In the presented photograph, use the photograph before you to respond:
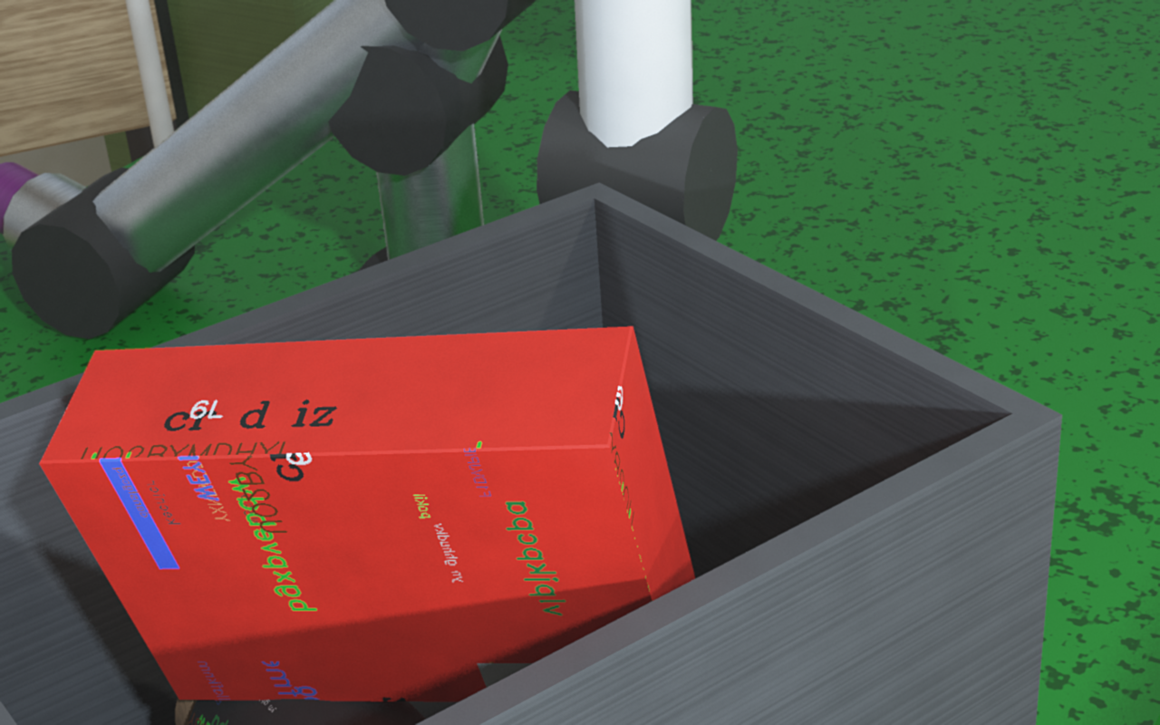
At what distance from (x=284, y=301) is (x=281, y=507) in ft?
0.654

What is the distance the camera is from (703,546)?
0.921 metres

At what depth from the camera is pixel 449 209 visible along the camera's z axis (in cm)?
119.1

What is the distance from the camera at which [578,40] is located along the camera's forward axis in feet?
3.133

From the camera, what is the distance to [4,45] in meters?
2.158

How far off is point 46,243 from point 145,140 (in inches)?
59.70

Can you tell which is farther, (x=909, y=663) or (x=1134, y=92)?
(x=1134, y=92)

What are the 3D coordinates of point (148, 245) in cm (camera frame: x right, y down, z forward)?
(-29.7, -8.1, 122.5)

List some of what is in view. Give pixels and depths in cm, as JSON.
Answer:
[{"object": "box", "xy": [371, 507], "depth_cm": 62.7}]

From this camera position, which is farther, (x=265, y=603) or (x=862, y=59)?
(x=862, y=59)

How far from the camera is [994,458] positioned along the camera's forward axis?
67.5 cm

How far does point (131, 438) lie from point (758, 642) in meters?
0.235

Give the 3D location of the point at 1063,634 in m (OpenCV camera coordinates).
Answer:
(0.249, 0.140, 0.916)

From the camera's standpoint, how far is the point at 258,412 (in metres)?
0.633

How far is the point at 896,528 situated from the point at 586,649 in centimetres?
13.6

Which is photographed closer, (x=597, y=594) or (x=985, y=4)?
(x=597, y=594)

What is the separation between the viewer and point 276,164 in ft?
3.884

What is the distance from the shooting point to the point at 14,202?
1.273m
